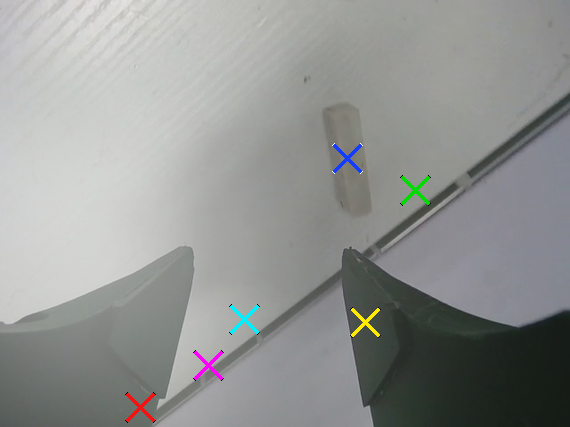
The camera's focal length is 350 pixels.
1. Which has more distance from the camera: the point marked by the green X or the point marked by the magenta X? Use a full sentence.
Of the pair the point marked by the magenta X and the point marked by the green X, the one farther out is the point marked by the magenta X.
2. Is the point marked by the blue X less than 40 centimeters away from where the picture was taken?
yep
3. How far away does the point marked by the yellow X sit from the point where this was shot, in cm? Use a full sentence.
By my estimate, the point marked by the yellow X is 10.7 centimeters from the camera.
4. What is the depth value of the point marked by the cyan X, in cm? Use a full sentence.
The camera sees the point marked by the cyan X at a depth of 22.1 centimeters.
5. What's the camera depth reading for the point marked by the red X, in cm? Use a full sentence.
Looking through the camera, the point marked by the red X is about 9.6 centimeters away.
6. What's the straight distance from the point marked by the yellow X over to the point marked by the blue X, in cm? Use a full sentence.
The straight-line distance between the point marked by the yellow X and the point marked by the blue X is 8.2 centimeters.
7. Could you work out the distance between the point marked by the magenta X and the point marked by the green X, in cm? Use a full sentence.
The vector from the point marked by the magenta X to the point marked by the green X has a length of 17.4 centimeters.
